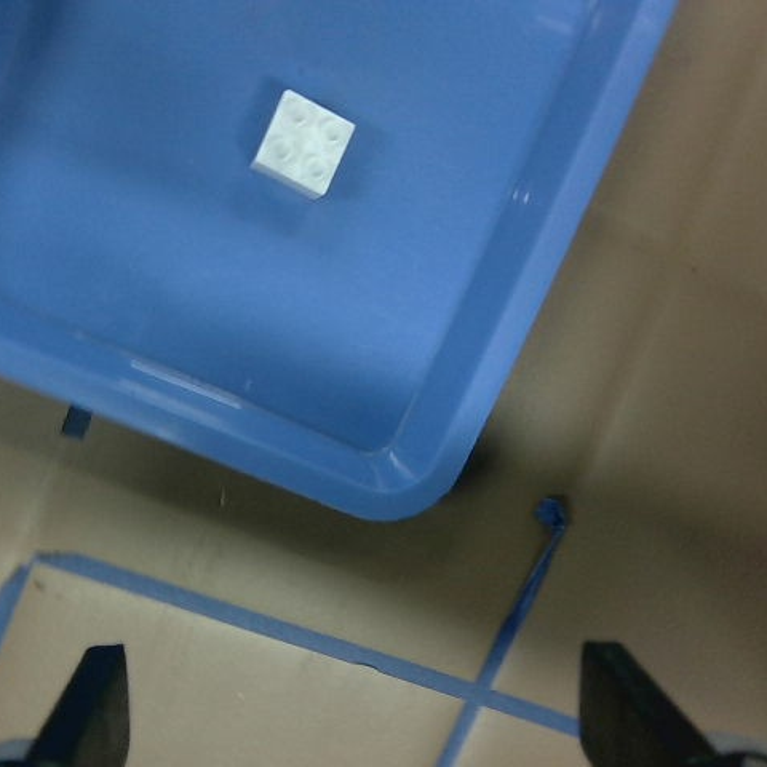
In which direction and by how much should the end effector translate sideways to align with the block located at [307, 136]? I need it in m.
=> Left: 0.010 m.
fingertips—the shallow blue plastic tray located at [66, 227] distance?
A) 0.227 m
B) 0.371 m
=> A)
Would the hand remain short of the block located at [307, 136] following a 0.12 m forward move along its axis?
A) No
B) Yes
=> B)
